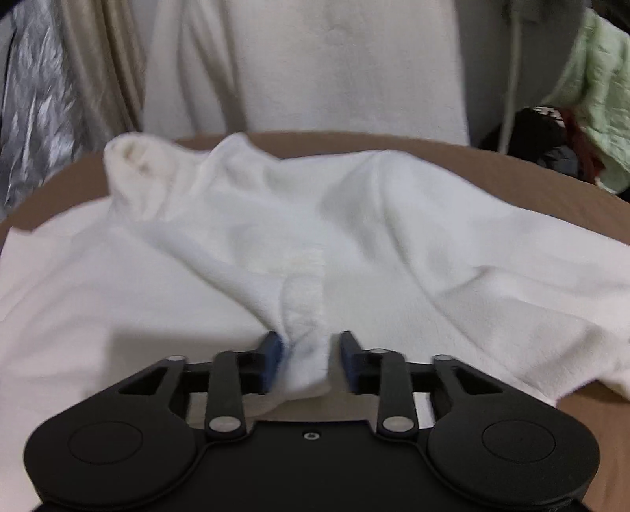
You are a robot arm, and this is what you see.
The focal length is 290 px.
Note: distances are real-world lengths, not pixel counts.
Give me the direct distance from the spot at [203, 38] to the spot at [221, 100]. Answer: approx. 170 millimeters
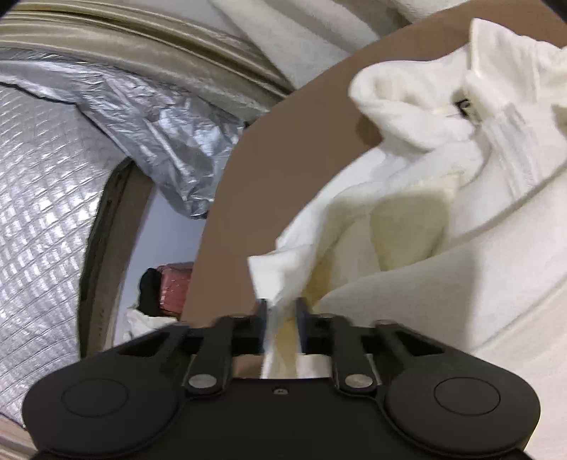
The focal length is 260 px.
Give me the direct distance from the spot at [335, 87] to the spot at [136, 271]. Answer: approx. 846 millimeters
